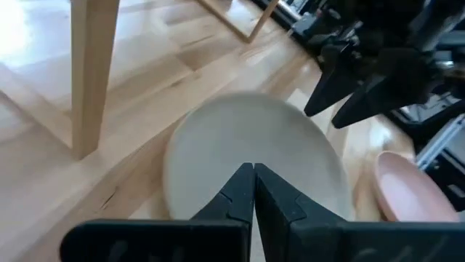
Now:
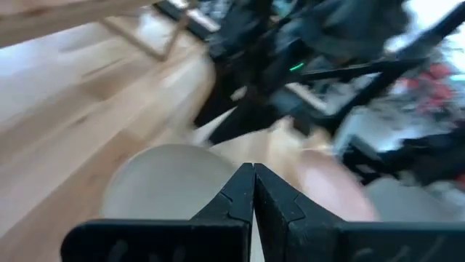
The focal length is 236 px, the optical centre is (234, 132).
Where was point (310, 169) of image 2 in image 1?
[387, 174]
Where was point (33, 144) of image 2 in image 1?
[140, 96]
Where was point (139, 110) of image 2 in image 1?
[225, 83]
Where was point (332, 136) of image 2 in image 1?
[416, 145]
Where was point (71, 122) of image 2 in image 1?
[169, 84]
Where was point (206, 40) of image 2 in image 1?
[290, 27]
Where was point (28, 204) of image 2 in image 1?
[135, 144]
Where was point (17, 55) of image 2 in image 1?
[134, 23]
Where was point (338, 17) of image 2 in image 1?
moved
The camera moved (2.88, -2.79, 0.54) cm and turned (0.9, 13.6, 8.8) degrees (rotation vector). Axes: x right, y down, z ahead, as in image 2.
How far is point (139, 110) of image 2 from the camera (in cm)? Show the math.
Match in image 1: (225, 83)
Lens distortion: small
Without the rotation = (225, 83) rotated by (-0.9, -13.6, -8.8) degrees = (160, 91)
Shift in x = 160 - 139 = 21 px
Pixels from centre = 160 - 234 = -74 px
Depth = (focal length * move right - pixels from centre * move ahead) / shift = (236 * 2.88 - (-74) * 0.54) / 21 = (679.68 - (-39.96)) / 21 = 719.64 / 21 = 34.3 cm
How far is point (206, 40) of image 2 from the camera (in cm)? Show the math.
Match in image 1: (290, 27)
Lens distortion: small
Without the rotation = (290, 27) rotated by (-0.9, -13.6, -8.8) degrees = (217, 30)
Shift in x = 217 - 206 = 11 px
Pixels from centre = 217 - 234 = -17 px
Depth = (focal length * move right - pixels from centre * move ahead) / shift = (236 * 2.88 - (-17) * 0.54) / 11 = (679.68 - (-9.18)) / 11 = 688.86 / 11 = 62.6 cm
